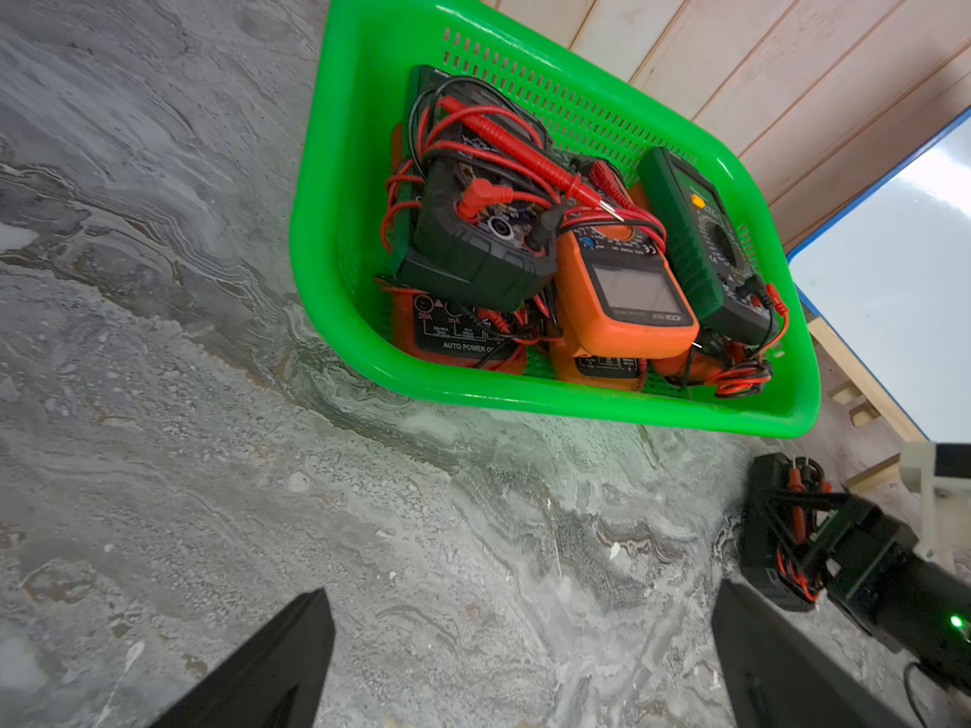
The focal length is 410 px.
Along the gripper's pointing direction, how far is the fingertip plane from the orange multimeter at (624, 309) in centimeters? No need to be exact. The orange multimeter at (624, 309) is 16cm ahead.
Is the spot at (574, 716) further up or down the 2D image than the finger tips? The spot at (574, 716) is further down in the 2D image.
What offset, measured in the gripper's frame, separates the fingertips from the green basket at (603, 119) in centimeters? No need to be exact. You'd move 6cm to the right, 11cm up and 31cm forward.
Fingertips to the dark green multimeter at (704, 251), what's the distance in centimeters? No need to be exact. 26cm away.
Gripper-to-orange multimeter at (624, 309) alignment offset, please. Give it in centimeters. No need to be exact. Adjust 6cm to the right and 1cm up.
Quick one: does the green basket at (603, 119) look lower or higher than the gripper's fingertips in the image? The green basket at (603, 119) is higher in the image.
